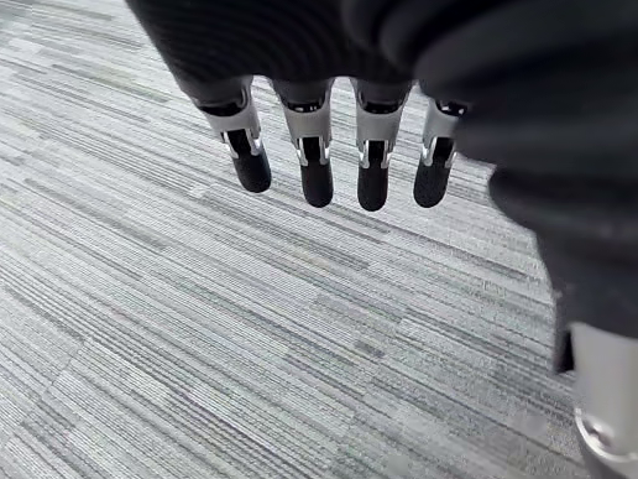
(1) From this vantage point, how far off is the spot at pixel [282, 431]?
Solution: It's 20.8 inches away.
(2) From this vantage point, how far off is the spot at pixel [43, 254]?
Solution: It's 31.1 inches away.
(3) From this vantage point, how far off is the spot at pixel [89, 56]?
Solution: It's 42.7 inches away.
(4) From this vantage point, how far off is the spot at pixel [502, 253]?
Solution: It's 23.3 inches away.
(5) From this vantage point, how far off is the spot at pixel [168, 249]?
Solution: It's 29.1 inches away.
